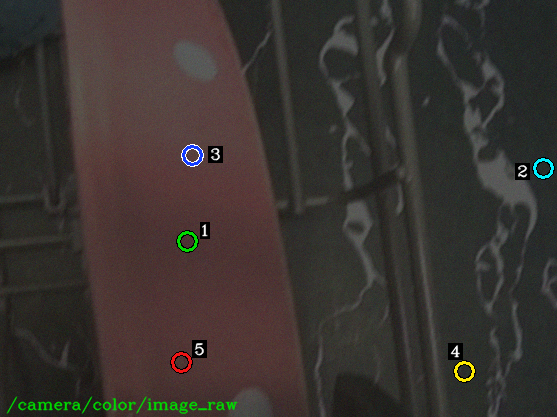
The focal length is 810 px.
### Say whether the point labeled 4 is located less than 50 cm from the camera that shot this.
yes

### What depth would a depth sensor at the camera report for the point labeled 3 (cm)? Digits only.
10.8

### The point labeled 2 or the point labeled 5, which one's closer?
point labeled 5

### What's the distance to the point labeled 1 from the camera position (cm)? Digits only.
10.3

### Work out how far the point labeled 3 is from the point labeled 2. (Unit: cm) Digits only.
24.7

